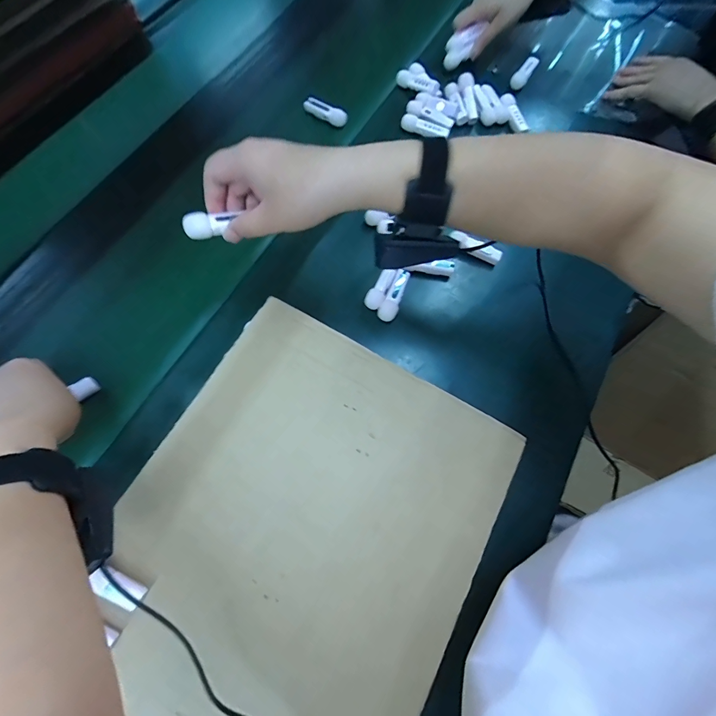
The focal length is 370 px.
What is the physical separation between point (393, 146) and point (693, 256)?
0.217m

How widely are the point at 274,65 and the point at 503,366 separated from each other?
0.568 m

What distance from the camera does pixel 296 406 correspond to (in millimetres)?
351

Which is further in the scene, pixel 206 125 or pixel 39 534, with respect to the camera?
pixel 206 125

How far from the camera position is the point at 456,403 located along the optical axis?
36.0cm

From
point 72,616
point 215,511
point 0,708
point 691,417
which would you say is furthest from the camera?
point 691,417

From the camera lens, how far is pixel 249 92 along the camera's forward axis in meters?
0.572

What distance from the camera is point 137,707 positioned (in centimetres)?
26.7

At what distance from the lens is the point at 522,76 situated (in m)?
0.544

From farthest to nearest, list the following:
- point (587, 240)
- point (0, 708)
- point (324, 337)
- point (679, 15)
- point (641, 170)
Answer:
point (679, 15)
point (324, 337)
point (587, 240)
point (641, 170)
point (0, 708)

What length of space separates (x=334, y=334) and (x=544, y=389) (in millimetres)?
268

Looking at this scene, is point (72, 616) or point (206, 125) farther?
point (206, 125)

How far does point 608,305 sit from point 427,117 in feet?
1.126

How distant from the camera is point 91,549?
24.3cm

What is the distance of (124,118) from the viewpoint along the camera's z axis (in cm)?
53.8

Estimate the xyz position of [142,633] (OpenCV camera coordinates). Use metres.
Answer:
(-0.170, 0.216, 0.288)

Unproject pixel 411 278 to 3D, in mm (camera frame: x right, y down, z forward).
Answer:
(65, -96, 444)

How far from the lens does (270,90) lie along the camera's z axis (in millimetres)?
578

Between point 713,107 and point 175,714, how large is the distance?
0.784m

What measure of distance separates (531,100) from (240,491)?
68.8 centimetres

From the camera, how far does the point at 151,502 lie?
31.1cm

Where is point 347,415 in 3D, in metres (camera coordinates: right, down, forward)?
(-0.010, 0.056, 0.352)

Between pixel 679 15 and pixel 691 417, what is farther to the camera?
pixel 679 15
